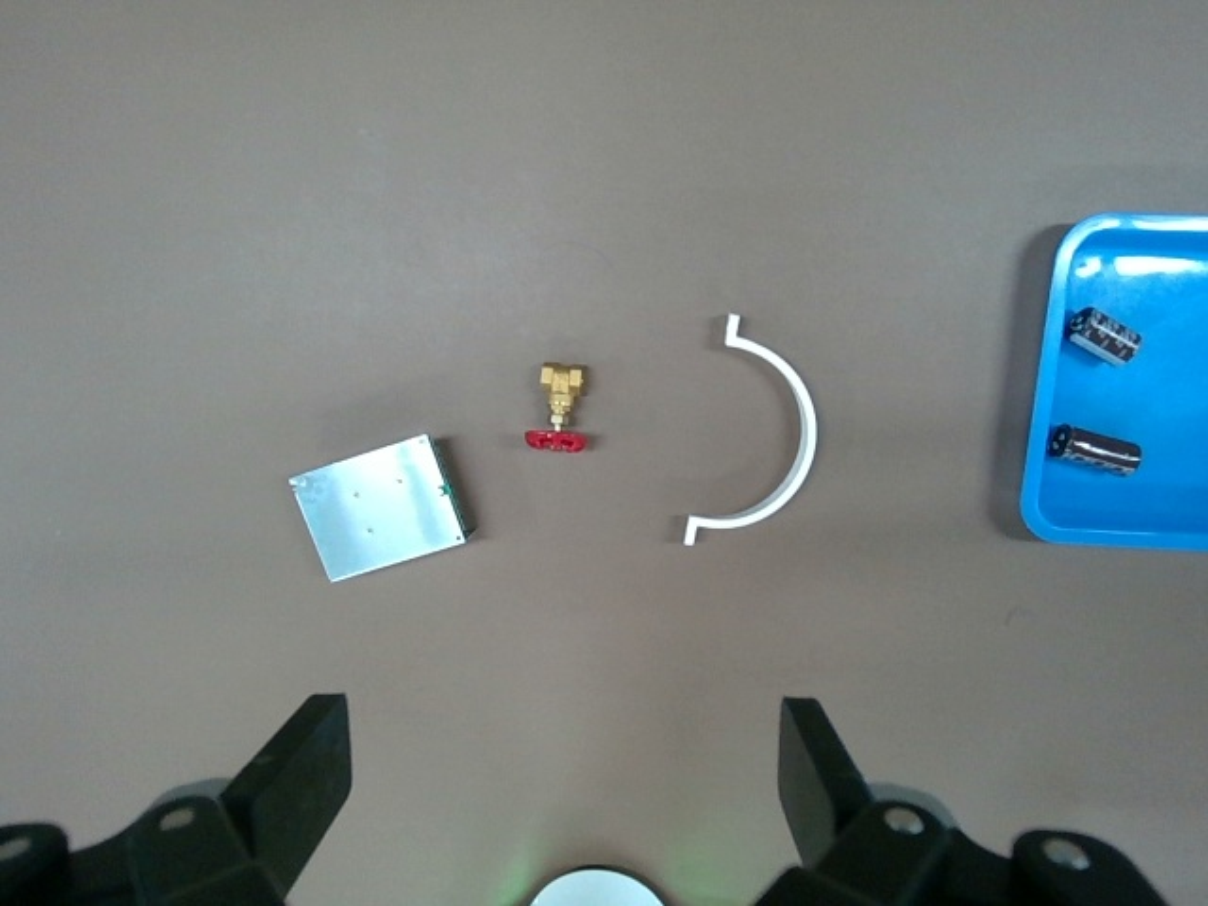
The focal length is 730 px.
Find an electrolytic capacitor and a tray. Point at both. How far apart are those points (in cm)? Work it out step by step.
Electrolytic capacitor: pixel (1076, 444), depth ≈ 58.7 cm
Tray: pixel (1135, 265), depth ≈ 58.5 cm
Difference in the image plane ≈ 15.2 cm
Depth difference = 58.7 - 58.5 = 0.2 cm
Total distance = √(difference in the image plane² + depth difference²) = √(15.2² + 0.2²) = 15.2 cm
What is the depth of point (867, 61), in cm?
57.3
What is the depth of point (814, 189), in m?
0.593
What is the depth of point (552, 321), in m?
0.625
